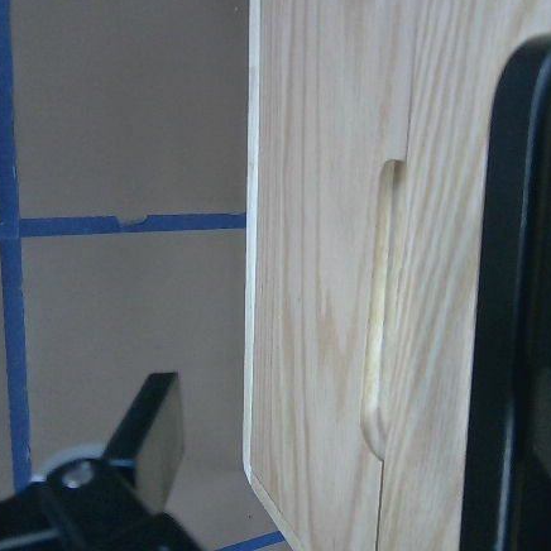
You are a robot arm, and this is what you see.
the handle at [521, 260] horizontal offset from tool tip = 0.035 m to the right
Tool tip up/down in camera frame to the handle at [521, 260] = Up
